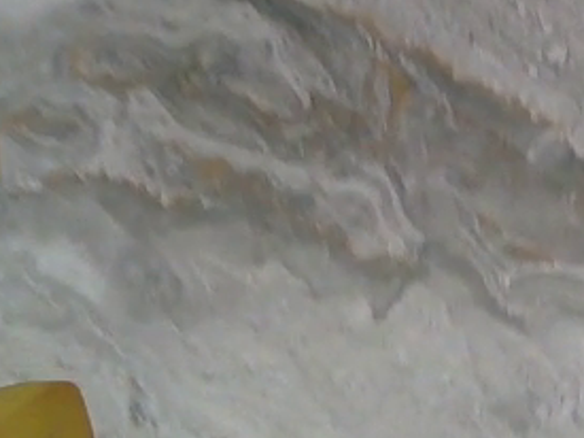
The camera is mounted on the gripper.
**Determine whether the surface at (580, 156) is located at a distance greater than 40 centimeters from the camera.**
no

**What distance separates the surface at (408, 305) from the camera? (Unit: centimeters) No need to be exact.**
About 20 centimeters from the camera.

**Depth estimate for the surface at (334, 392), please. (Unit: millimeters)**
Its depth is about 198 millimeters.

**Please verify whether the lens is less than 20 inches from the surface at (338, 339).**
yes

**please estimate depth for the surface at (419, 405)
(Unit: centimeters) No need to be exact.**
It's 20 centimeters away.

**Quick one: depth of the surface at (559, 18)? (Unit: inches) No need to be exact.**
That's 9 inches.

